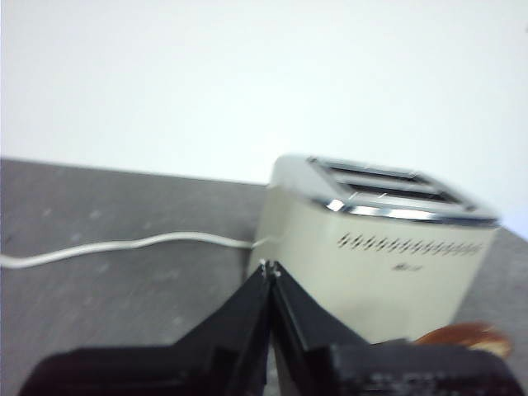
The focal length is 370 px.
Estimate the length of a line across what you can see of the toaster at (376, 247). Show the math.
Physical size: about 24.7 cm
Edge pixels: (266, 192), (465, 292)
Apparent size = sqrt((465 - 266)^2 + (292 - 192)^2) = 223 px
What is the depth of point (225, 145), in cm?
80.8
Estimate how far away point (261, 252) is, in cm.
42.6
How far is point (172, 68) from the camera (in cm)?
71.0
